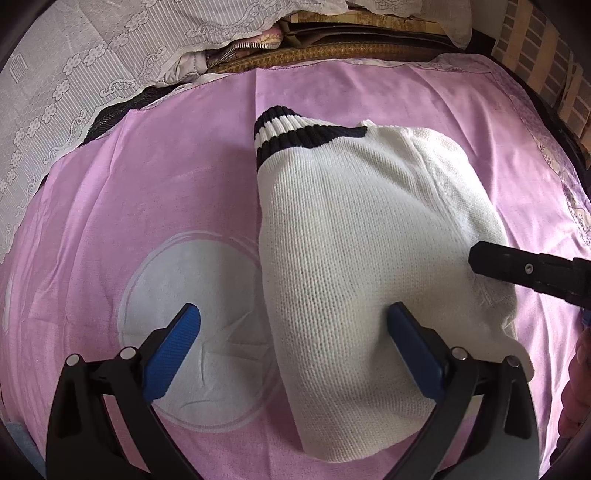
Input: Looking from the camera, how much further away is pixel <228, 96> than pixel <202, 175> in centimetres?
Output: About 4.3 centimetres
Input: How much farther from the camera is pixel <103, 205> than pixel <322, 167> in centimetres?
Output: About 8.7 centimetres
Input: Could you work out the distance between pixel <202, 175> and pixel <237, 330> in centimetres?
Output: About 16.0 centimetres
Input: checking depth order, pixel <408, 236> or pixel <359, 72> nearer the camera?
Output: Pixel <408, 236>
